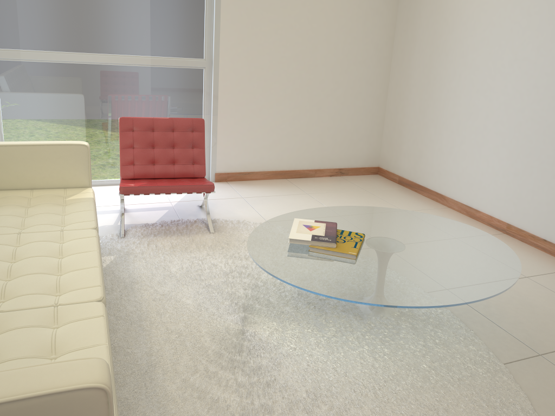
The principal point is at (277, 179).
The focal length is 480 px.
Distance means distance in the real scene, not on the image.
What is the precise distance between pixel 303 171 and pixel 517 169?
89.6 inches

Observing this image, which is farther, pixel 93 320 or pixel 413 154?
pixel 413 154

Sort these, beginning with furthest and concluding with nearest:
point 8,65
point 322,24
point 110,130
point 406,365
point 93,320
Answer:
point 322,24 > point 110,130 > point 8,65 > point 406,365 > point 93,320

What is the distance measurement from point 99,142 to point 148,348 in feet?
9.41

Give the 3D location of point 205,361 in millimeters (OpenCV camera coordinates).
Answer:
(-337, 846, 2238)

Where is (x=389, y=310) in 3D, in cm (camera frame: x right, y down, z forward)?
(64, 75, 276)

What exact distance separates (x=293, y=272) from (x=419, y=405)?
2.56ft

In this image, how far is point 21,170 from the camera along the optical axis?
3085 millimetres

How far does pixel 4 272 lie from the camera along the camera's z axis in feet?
6.74

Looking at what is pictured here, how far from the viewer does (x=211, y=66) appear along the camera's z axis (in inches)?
191

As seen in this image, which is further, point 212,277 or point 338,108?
point 338,108

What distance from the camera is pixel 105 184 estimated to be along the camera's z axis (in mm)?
4793

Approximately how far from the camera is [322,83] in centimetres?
531

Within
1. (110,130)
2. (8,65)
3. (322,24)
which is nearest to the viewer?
(8,65)

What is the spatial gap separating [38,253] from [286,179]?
345 centimetres

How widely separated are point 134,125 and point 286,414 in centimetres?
269

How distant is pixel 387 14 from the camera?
17.7 feet

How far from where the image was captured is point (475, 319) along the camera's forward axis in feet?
9.02

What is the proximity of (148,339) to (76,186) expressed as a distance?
135 cm

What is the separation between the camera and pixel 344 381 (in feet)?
7.06

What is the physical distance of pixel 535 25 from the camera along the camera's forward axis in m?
3.80

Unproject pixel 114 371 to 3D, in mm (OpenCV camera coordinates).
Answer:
(-722, 849, 2126)

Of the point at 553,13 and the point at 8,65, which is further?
the point at 8,65
